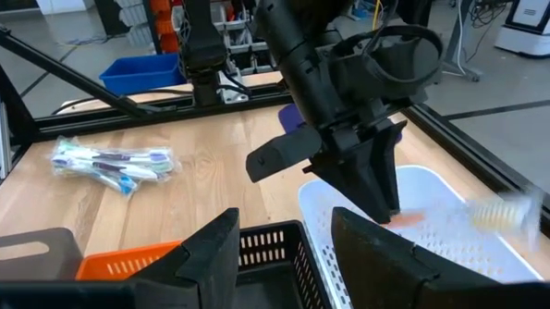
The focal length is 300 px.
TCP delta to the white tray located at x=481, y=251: right 0.183 metres, down 0.100 metres and forward 0.117 metres
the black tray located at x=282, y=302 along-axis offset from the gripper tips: 0.133 metres
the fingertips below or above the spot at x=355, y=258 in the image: above
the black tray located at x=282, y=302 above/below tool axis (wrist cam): down 0.173 metres
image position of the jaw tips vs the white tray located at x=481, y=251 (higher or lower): higher
